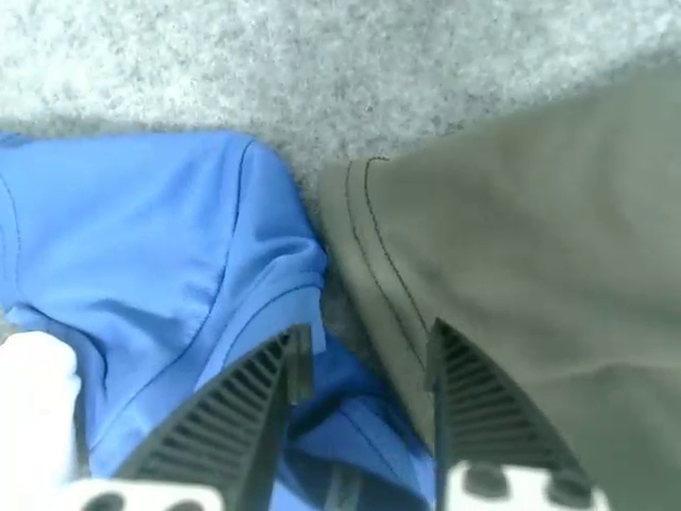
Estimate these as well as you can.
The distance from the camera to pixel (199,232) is 15.6 cm.
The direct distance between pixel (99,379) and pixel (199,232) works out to 5.9 cm.
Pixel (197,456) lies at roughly 8.5 cm from the camera.
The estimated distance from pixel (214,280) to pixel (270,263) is 2.9 cm.
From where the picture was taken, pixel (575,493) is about 7.3 cm away.
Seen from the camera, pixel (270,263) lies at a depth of 14.2 cm.
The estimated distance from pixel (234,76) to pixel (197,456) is 11.4 cm.
